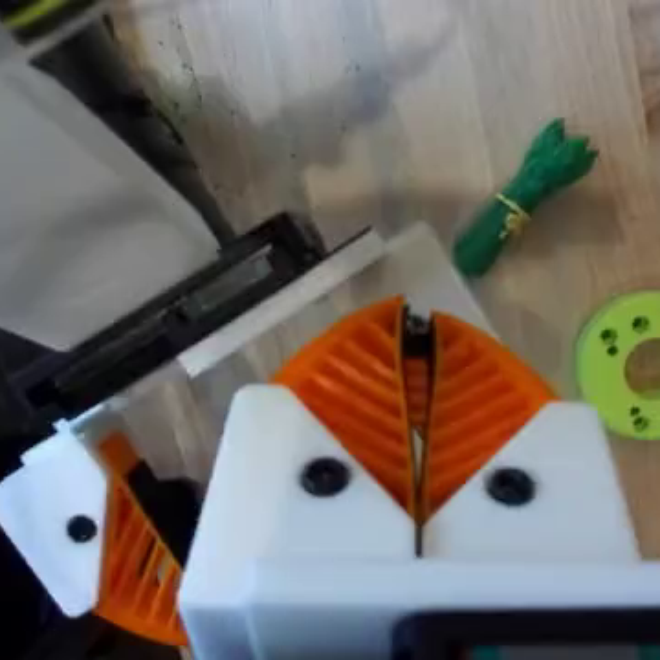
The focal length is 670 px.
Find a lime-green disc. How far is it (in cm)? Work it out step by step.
Pixel: (642, 318)
Opposite edges: (653, 292), (653, 439)
Size in pixels = 439 - 292 = 147 px
True size ≈ 8.8 cm
Distance = focal length · true size / size in pixels = 670 · 8.8 / 147 = 40.1 cm
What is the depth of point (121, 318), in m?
0.20
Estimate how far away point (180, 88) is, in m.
0.39
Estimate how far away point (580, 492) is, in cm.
14.3
